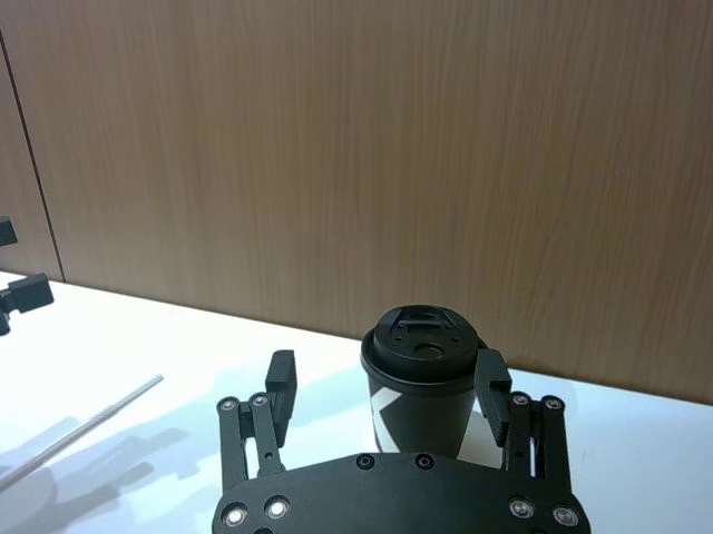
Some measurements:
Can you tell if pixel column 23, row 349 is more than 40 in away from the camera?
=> no
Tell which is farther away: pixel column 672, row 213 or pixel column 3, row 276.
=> pixel column 3, row 276
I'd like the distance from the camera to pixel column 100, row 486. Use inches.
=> about 12.4 in
